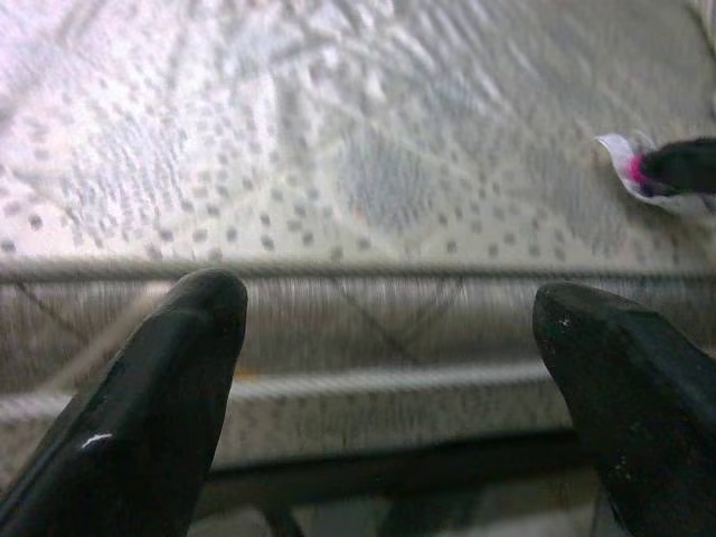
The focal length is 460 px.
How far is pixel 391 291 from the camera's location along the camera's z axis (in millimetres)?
247

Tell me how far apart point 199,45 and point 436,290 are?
28.4cm

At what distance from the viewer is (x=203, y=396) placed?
0.254 feet

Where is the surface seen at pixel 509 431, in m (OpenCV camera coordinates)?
(0.131, 0.142, 0.404)

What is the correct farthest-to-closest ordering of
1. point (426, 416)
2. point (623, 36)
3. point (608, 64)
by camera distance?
1. point (623, 36)
2. point (608, 64)
3. point (426, 416)

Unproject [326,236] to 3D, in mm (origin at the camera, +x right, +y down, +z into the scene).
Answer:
(-20, -19, 256)

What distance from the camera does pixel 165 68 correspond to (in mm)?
336

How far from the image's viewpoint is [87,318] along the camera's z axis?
213mm

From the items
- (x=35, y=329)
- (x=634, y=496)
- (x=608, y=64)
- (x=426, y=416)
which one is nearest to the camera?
(x=634, y=496)

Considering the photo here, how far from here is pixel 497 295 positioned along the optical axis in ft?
0.86

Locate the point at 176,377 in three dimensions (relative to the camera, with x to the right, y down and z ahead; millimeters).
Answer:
(-27, 16, 66)

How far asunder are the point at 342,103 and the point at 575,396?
0.31m

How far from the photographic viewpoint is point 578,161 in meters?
0.36

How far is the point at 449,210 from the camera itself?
0.29 meters

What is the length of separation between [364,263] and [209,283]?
16.3 centimetres

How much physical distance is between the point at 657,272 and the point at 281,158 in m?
0.25

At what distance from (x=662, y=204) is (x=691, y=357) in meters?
0.32

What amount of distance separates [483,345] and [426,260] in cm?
6.2

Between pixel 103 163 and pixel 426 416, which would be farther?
pixel 426 416

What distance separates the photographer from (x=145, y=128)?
288 millimetres

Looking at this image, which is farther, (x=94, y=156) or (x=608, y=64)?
(x=608, y=64)

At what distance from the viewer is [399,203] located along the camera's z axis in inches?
11.24
